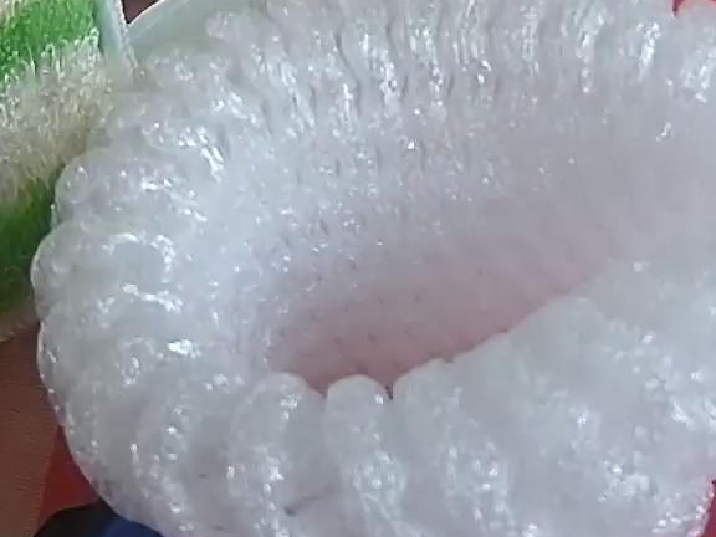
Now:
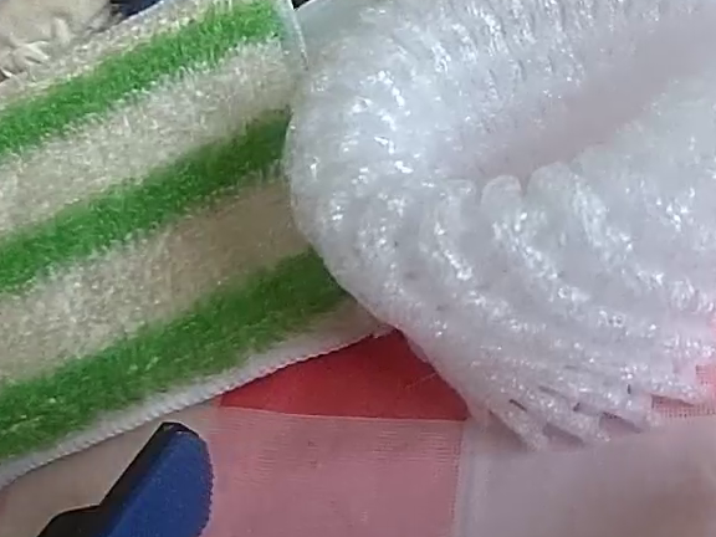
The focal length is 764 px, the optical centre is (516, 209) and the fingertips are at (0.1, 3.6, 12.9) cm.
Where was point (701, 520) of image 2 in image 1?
out of view
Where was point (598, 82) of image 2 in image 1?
[528, 189]
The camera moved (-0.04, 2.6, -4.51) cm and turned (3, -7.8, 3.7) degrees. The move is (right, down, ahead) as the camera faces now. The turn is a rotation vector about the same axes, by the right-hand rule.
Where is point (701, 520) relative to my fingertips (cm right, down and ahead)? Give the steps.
Same point in image 1: out of view, so can't triangulate
Depth ≈ 12.6 cm
Right of the camera ≈ 3.3 cm
Down from the camera ≈ 5.6 cm
Offset = (right, down, depth) − fingertips = (3.3, 5.6, 12.6) − (0.1, 3.6, 12.9) = (3.2, 2.0, -0.3) cm
Is that point where the fingertips would close? maybe
